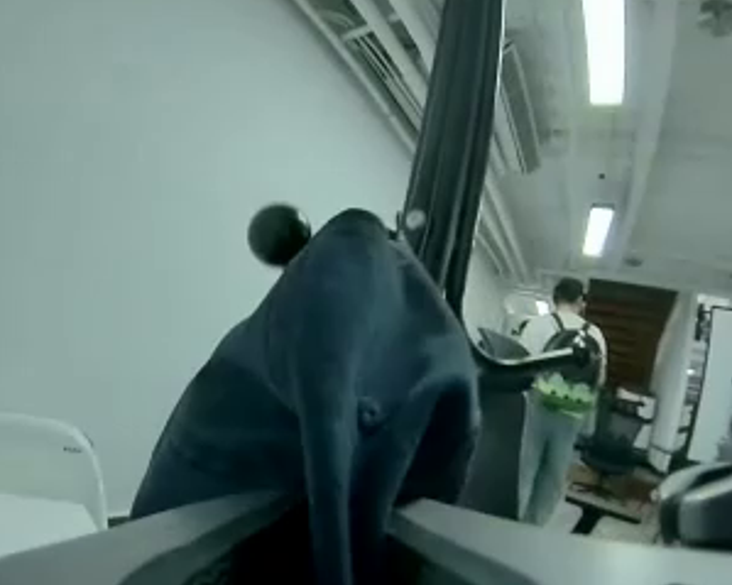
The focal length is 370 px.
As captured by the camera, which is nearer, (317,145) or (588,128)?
(317,145)

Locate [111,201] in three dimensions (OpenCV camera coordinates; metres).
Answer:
(-0.831, -0.308, 1.028)

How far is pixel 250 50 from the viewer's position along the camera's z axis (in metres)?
1.400

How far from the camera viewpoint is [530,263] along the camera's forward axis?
5248 mm

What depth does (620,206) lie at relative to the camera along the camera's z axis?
3294 mm

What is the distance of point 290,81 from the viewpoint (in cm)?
162.3

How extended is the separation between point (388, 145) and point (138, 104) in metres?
1.699

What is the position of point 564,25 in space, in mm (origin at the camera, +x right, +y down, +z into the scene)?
(1032, -1327, 1555)

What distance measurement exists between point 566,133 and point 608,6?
54.96 inches

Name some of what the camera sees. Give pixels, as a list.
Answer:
- blue cloth (336, 385)

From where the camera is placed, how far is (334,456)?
0.275 feet

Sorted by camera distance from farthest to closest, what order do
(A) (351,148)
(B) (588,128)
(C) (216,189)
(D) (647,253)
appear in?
1. (D) (647,253)
2. (B) (588,128)
3. (A) (351,148)
4. (C) (216,189)

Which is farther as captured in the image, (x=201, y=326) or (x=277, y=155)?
(x=277, y=155)

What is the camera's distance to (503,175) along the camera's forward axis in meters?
3.195

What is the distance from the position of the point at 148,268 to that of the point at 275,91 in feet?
3.289

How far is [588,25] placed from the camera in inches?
54.53

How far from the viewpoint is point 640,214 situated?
316.9cm

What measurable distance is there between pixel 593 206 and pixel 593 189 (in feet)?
1.045
